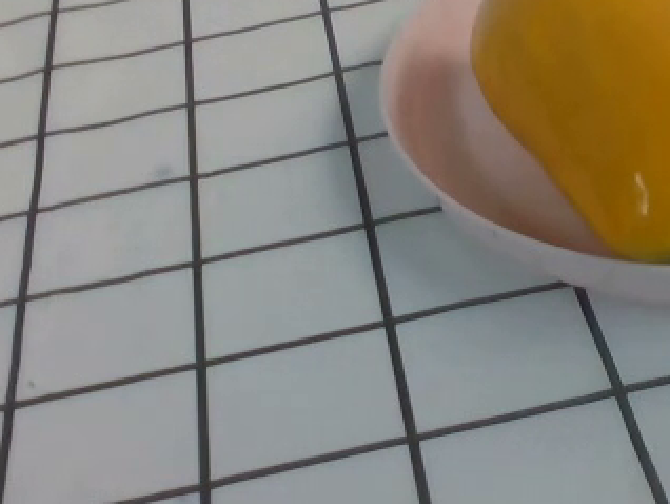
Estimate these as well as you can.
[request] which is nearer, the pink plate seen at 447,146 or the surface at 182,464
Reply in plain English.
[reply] The nearer one is the surface at 182,464.
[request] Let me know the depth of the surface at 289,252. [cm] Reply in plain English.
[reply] 35.0 cm from the camera.
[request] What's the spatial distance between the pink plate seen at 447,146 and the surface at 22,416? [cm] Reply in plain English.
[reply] Around 13.5 cm.
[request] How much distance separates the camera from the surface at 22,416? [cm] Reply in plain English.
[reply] That's 32.5 cm.
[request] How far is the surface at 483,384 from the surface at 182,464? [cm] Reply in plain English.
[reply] Approximately 7.3 cm.
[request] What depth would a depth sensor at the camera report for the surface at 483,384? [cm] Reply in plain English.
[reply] Approximately 29.8 cm.
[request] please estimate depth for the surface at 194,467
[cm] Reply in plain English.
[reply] Estimated at 29.9 cm.
